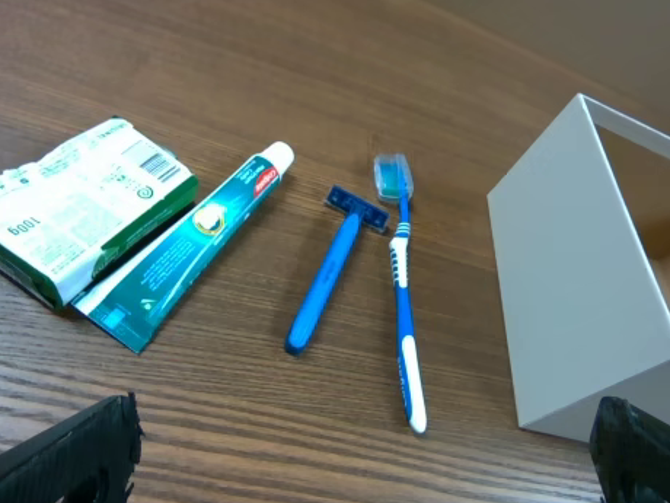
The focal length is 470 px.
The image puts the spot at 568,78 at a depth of 57 centimetres.
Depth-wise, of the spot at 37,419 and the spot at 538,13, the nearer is the spot at 37,419.
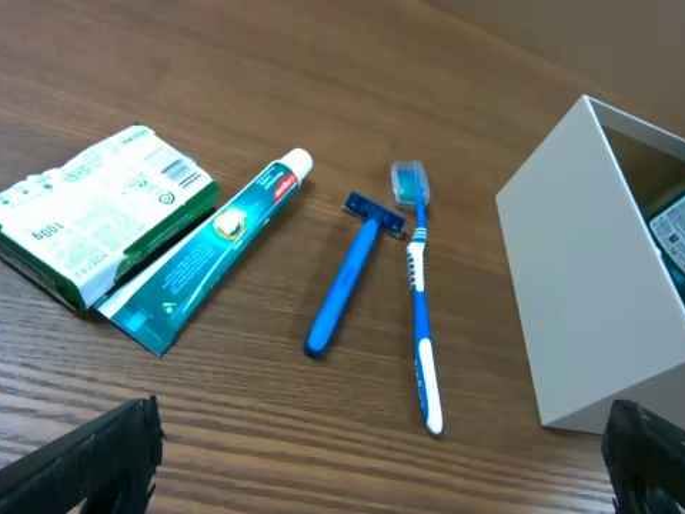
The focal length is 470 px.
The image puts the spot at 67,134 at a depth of 26 centimetres.
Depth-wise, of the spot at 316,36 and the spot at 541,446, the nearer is the spot at 541,446.
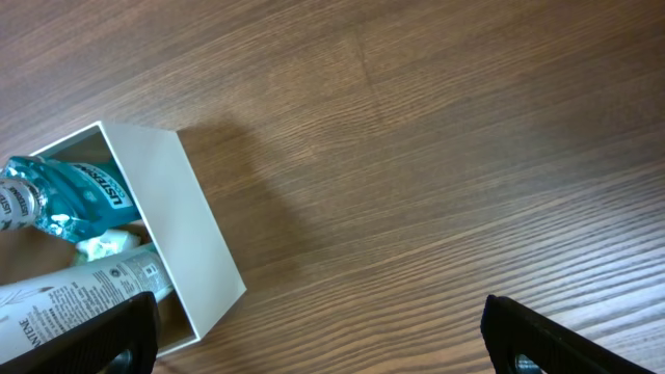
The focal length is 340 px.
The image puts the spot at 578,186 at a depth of 31 centimetres.
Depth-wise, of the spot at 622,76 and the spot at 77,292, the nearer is the spot at 77,292.
